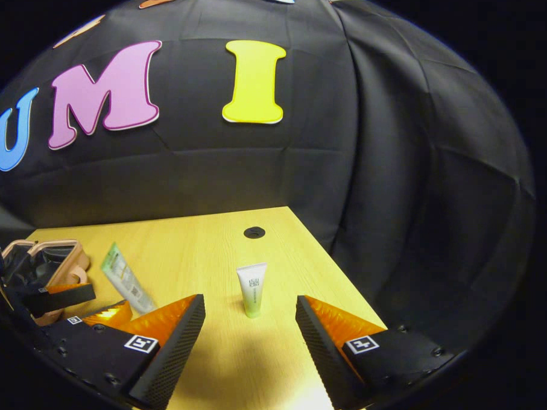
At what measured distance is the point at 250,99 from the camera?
0.43 metres

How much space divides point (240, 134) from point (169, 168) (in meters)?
0.21

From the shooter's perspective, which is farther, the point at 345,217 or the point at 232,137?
the point at 345,217

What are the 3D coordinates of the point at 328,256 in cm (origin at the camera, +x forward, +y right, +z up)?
(39.8, 12.3, -12.5)

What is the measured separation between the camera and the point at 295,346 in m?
0.19

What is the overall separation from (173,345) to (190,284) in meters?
0.27

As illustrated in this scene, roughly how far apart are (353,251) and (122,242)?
787mm

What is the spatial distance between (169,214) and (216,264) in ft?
0.90

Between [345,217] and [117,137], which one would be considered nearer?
[117,137]

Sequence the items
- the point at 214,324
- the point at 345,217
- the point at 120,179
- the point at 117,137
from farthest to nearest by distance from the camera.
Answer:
the point at 345,217 > the point at 120,179 > the point at 117,137 > the point at 214,324

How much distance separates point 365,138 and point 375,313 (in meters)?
0.57

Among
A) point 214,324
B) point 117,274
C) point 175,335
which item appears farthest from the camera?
point 214,324

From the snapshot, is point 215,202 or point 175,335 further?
point 215,202

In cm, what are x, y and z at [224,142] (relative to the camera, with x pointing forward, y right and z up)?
(46.2, -12.2, 18.4)

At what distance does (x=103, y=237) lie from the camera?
0.40 meters

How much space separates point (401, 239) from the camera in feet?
1.78

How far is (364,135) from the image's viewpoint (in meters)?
0.57

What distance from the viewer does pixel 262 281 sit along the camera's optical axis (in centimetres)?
22.4

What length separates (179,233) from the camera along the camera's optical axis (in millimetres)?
459

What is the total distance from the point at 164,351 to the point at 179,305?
0.190 ft

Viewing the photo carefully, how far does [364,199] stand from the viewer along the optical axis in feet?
2.06

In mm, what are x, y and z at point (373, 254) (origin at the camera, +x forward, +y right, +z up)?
(626, 376, -198)

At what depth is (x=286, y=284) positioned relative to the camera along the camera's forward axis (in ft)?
1.04
